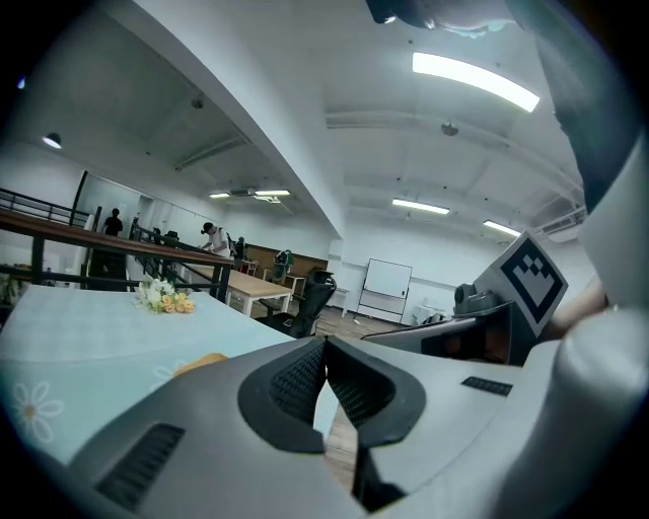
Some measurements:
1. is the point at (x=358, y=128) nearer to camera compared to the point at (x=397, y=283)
Yes.
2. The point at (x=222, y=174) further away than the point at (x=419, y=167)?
Yes.
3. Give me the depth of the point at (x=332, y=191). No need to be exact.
I'd estimate 295 centimeters.
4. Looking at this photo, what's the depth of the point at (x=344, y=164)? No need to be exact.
Maybe 307 centimeters.
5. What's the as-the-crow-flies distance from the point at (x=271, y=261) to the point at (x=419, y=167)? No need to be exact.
They're about 506 centimeters apart.
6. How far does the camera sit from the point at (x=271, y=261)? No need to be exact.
Its depth is about 531 centimeters.
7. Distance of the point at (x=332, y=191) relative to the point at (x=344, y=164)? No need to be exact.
Close to 79 centimeters.
